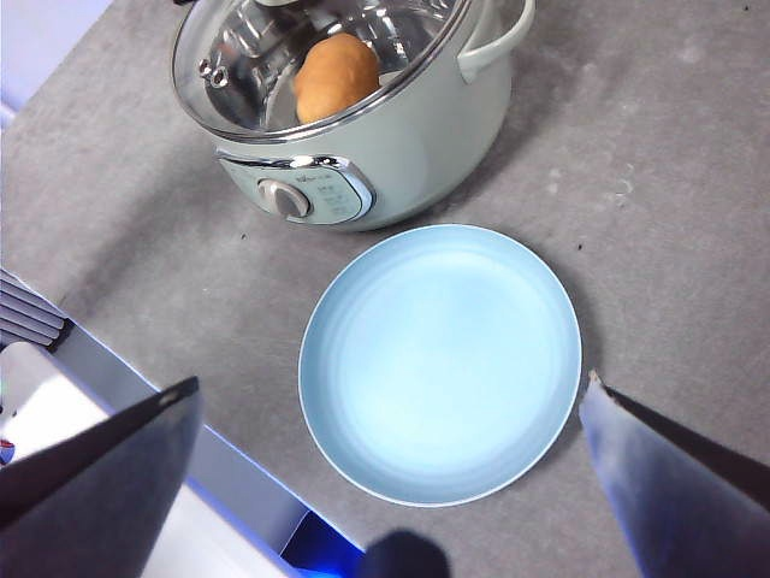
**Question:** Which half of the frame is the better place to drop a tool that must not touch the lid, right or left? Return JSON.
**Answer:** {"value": "right"}

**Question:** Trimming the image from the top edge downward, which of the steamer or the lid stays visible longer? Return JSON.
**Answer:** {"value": "the steamer"}

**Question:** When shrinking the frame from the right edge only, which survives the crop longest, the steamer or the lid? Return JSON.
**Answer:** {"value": "the lid"}

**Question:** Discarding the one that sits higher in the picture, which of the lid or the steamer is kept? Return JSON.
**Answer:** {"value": "the steamer"}

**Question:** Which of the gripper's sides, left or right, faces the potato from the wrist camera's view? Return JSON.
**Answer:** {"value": "left"}

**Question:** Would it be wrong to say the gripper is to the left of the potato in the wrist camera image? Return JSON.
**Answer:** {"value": "yes"}

